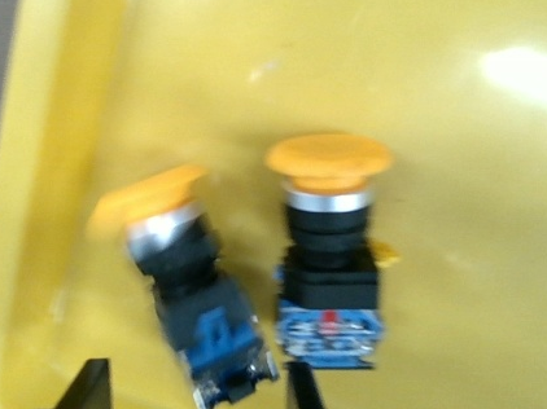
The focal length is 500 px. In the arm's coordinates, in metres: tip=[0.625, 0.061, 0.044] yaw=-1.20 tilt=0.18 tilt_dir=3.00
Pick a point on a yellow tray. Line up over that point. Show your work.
Yellow tray: at (462, 30)
Going straight down, the gripper lands at: (205, 366)
Gap right in the image ≈ 0.084 m
Gap up in the image ≈ 0.112 m
Image right, in the arm's axes = (cos(yaw), sin(yaw)) = (cos(-1.20), sin(-1.20)) = (0.362, -0.932)
Image up, in the arm's axes = (-sin(yaw), cos(yaw)) = (0.932, 0.362)
Move = gap right * image right + gap up * image up = 0.084 * (0.362, -0.932) + 0.112 * (0.932, 0.362) = (0.135, -0.038) m
Target = tip + move = (0.625, 0.061) + (0.135, -0.038) = (0.760, 0.023) m
Length of the move = sqrt(0.135^2 + (-0.038)^2) = 0.140 m
Already lined up (within 0.02 m)? 0.140 >= 0.02, so no
